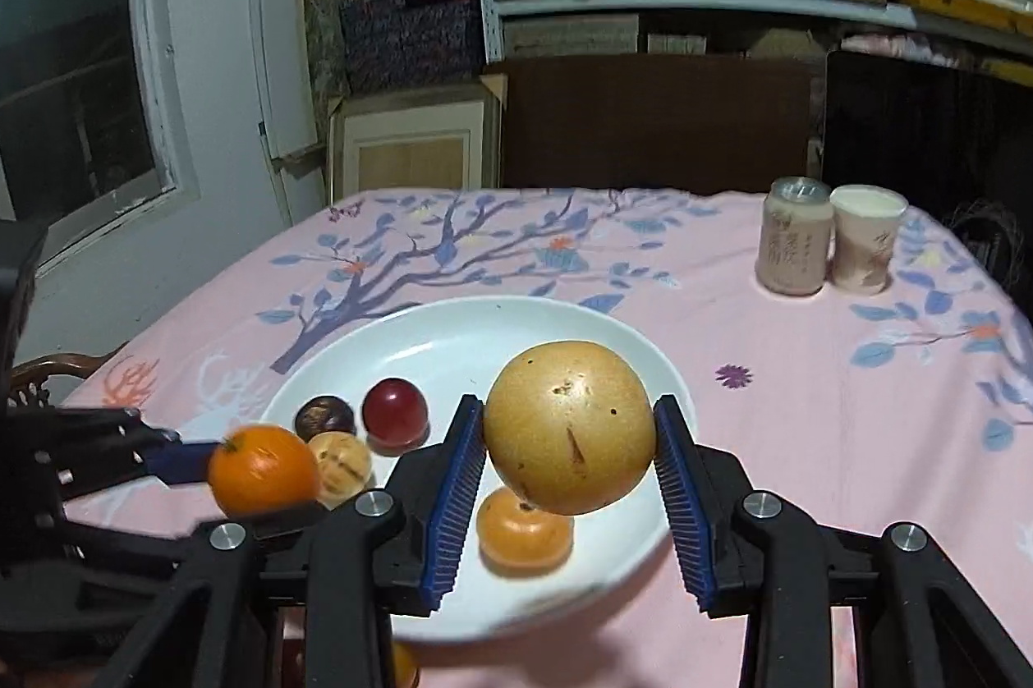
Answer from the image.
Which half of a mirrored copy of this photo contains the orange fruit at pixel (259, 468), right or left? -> Right
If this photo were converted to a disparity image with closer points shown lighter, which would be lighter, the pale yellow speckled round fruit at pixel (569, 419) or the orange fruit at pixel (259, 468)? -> The pale yellow speckled round fruit
